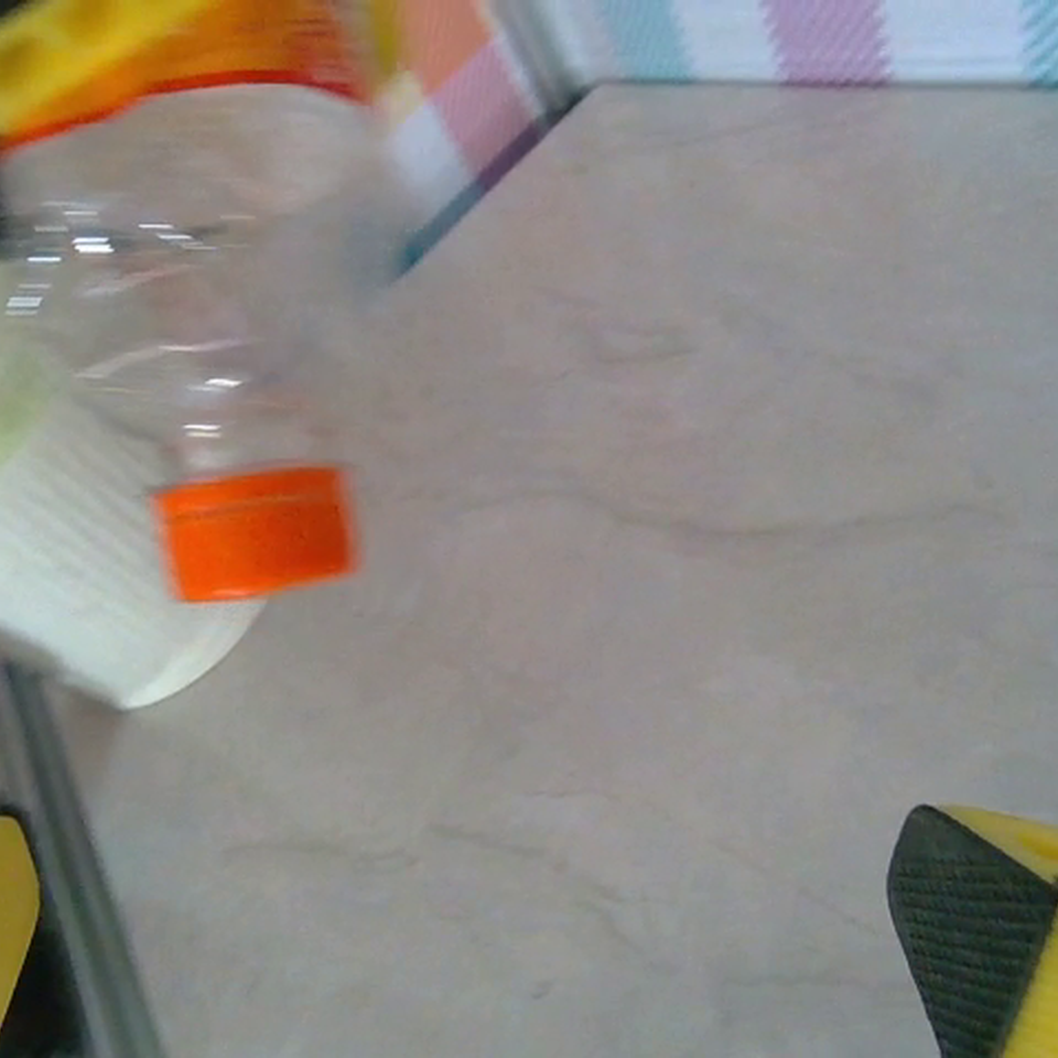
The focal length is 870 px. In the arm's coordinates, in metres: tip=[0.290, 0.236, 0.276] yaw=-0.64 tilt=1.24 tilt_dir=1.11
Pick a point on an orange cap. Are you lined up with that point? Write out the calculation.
Orange cap: pixel (250, 534)
Spot straight below the gripper: below the picture
Error right in the picture ≈ -0.028 m
Error up in the picture ≈ 0.050 m
Picture right, in the arm's axes = (cos(yaw), sin(yaw)) = (cos(-0.64), sin(-0.64)) = (0.802, -0.597)
Picture up, in the arm's axes = (-sin(yaw), cos(yaw)) = (0.597, 0.802)
Move = error right × picture right + error up × picture up = -0.028 × (0.802, -0.597) + 0.050 × (0.597, 0.802) = (0.007, 0.057) m
Target = tip + move = (0.290, 0.236) + (0.007, 0.057) = (0.297, 0.293) m
Length of the move = √(0.007² + 0.057²) = 0.057 m
Lined up (within 0.02 m)? 0.057 ≥ 0.02, so no
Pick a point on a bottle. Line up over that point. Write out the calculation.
Bottle: pixel (190, 208)
Spot straight below the gripper: below the picture
Error right in the picture ≈ -0.018 m
Error up in the picture ≈ 0.080 m
Picture right, in the arm's axes = (cos(yaw), sin(yaw)) = (cos(-0.64), sin(-0.64)) = (0.802, -0.597)
Picture up, in the arm's axes = (-sin(yaw), cos(yaw)) = (0.597, 0.802)
Move = error right × picture right + error up × picture up = -0.018 × (0.802, -0.597) + 0.080 × (0.597, 0.802) = (0.033, 0.075) m
Target = tip + move = (0.290, 0.236) + (0.033, 0.075) = (0.323, 0.311) m
Length of the move = √(0.033² + 0.075²) = 0.082 m
Already lined up (within 0.02 m)? 0.082 ≥ 0.02, so no
